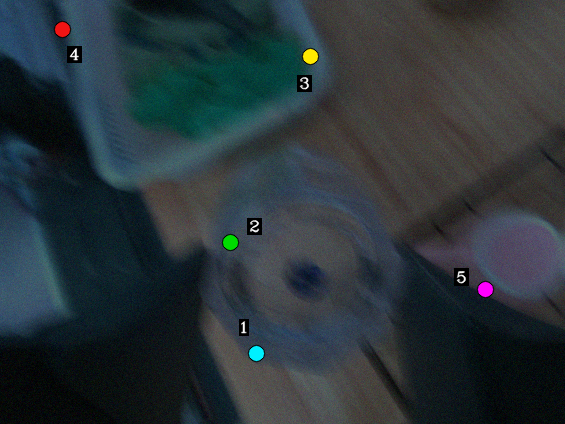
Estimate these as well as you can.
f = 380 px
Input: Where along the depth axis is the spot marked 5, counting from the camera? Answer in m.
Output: about 0.269 meters
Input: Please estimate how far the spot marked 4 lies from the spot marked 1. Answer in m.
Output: about 0.714 meters
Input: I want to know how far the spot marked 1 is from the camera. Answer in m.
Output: about 0.126 meters
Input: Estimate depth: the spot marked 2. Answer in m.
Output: about 0.121 meters
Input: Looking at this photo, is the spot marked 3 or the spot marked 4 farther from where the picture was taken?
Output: the spot marked 4
